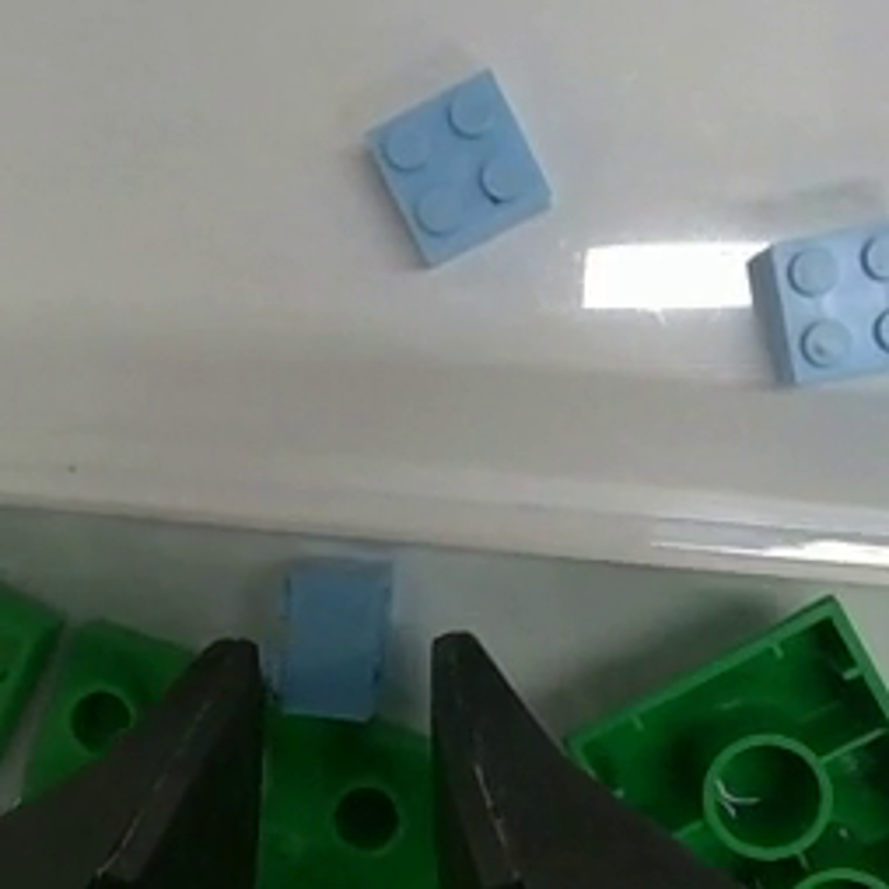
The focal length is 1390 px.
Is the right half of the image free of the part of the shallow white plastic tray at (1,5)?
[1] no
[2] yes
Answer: 2
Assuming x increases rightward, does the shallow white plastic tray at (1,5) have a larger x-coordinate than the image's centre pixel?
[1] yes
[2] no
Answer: 2
